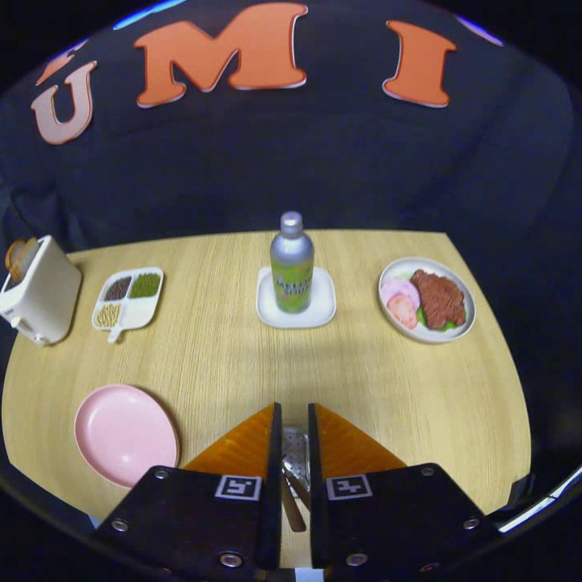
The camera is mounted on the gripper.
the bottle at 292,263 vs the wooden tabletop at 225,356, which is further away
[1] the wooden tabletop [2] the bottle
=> 1
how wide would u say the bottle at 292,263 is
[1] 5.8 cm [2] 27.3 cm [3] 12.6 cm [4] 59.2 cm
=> 1
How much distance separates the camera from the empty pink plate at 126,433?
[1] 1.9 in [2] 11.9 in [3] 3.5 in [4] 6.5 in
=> 2
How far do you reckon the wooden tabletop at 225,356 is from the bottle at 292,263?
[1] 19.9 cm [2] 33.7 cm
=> 1
